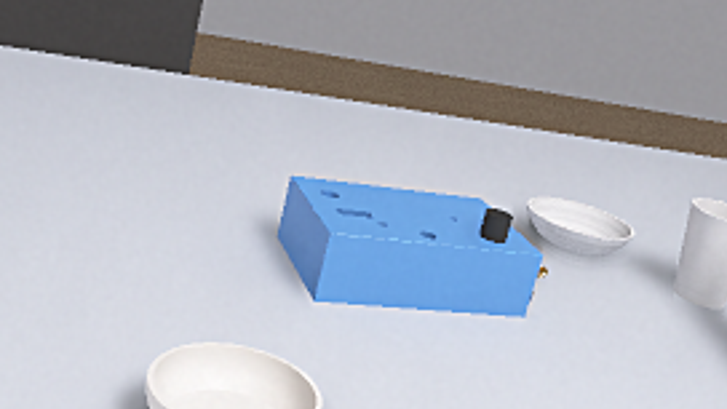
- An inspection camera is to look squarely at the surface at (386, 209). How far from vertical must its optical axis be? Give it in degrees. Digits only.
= 0
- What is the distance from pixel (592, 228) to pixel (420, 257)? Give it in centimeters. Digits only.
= 31.7
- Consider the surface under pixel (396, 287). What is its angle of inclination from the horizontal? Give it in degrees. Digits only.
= 90
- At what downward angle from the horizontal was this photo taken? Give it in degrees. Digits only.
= 18
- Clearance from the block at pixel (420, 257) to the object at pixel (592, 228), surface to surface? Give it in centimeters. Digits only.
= 9.1
